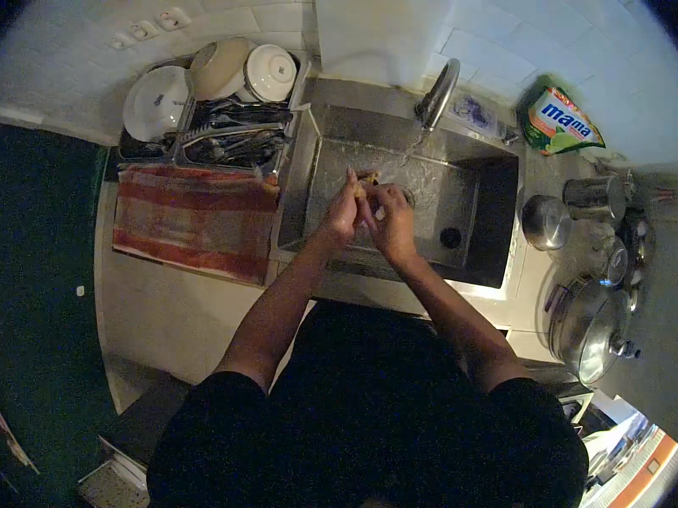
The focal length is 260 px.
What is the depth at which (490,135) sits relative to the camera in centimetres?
51.7

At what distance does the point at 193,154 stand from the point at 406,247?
1.601ft

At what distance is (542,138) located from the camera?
459mm

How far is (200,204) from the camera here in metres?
0.516

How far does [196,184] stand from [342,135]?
17.25 inches

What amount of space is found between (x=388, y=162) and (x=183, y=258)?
0.626m

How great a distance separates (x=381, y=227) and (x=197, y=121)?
46.0 cm

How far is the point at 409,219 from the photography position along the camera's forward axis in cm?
43.1

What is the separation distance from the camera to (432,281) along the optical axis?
42.3 cm

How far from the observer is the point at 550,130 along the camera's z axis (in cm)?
41.3

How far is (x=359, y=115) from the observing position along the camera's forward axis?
70.1 centimetres

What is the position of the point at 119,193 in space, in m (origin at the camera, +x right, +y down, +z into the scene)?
(-0.639, -0.181, 0.544)

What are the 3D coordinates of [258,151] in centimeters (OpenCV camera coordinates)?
(-16.0, -20.6, 47.5)

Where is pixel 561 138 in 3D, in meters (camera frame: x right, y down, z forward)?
(0.540, -0.286, 0.411)

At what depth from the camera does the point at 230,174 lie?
1.627 ft

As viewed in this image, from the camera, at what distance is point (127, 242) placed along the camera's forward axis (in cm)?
55.3
